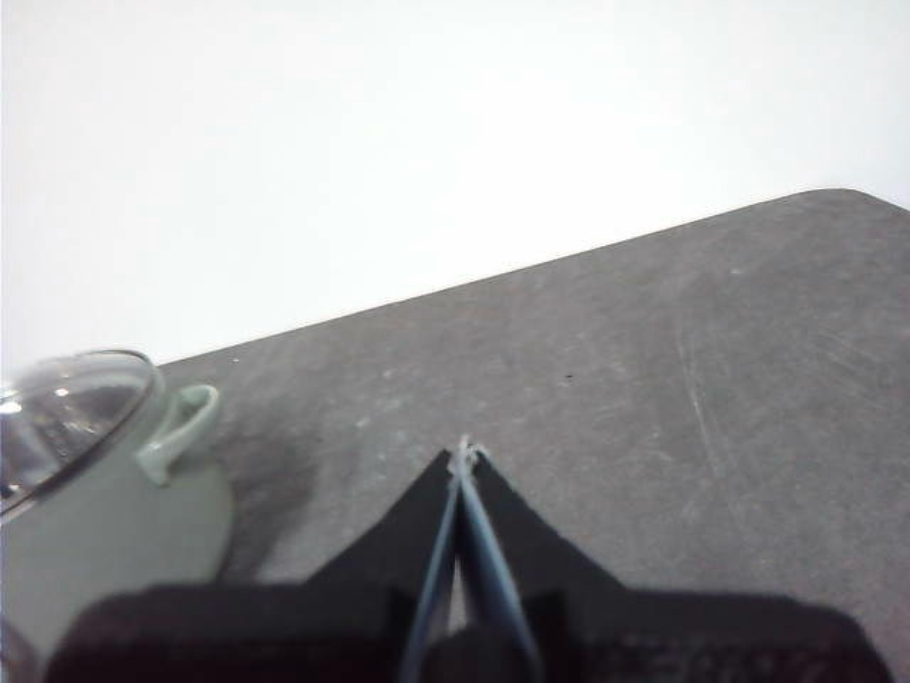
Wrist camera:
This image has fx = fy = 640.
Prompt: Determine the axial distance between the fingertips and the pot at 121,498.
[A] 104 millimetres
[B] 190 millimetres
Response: B

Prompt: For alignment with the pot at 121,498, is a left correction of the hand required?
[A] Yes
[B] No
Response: A

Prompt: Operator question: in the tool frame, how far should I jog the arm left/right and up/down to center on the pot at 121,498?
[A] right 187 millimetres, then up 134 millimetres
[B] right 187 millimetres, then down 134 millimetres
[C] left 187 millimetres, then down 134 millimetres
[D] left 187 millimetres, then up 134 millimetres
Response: C

